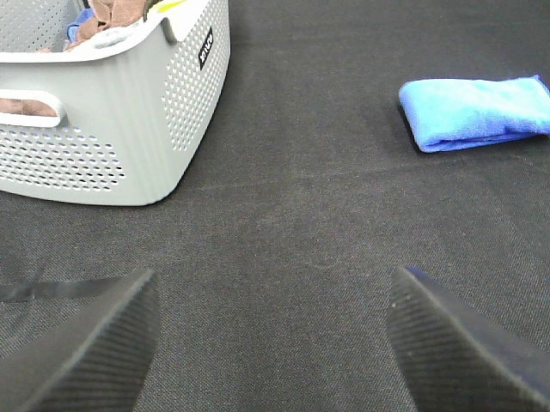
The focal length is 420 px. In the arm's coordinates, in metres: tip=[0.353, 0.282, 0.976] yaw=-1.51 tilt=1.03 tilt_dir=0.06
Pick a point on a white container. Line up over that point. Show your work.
White container: at (134, 102)
Where the gripper would land: below the picture
Gap right in the picture ≈ -0.111 m
Gap up in the picture ≈ 0.222 m
Picture right, in the arm's axes = (cos(yaw), sin(yaw)) = (cos(-1.51), sin(-1.51)) = (0.061, -0.998)
Picture up, in the arm's axes = (-sin(yaw), cos(yaw)) = (0.998, 0.061)
Move = gap right * picture right + gap up * picture up = -0.111 * (0.061, -0.998) + 0.222 * (0.998, 0.061) = (0.215, 0.124) m
Goal = tip + move = (0.353, 0.282) + (0.215, 0.124) = (0.568, 0.406) m
Distance to move = sqrt(0.215^2 + 0.124^2) = 0.248 m
Lined up already (within 0.02 m)? 0.248 >= 0.02, so no
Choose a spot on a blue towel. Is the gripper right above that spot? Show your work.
Blue towel: at (453, 113)
Where the gripper would land: below the picture
Gap right in the picture ≈ 0.206 m
Gap up in the picture ≈ 0.311 m
Picture right, in the arm's axes = (cos(yaw), sin(yaw)) = (cos(-1.51), sin(-1.51)) = (0.061, -0.998)
Picture up, in the arm's axes = (-sin(yaw), cos(yaw)) = (0.998, 0.061)
Move = gap right * picture right + gap up * picture up = 0.206 * (0.061, -0.998) + 0.311 * (0.998, 0.061) = (0.323, -0.187) m
Goal = tip + move = (0.353, 0.282) + (0.323, -0.187) = (0.676, 0.095) m
Distance to move = sqrt(0.323^2 + (-0.187)^2) = 0.373 m
Lined up (within 0.02 m)? 0.373 >= 0.02, so no
